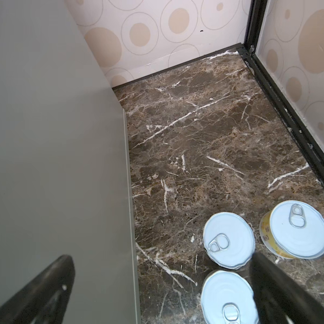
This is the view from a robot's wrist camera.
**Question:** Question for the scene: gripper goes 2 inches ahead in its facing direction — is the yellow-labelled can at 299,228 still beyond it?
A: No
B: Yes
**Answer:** B: Yes

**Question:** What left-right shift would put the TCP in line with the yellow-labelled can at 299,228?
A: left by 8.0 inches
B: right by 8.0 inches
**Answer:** B: right by 8.0 inches

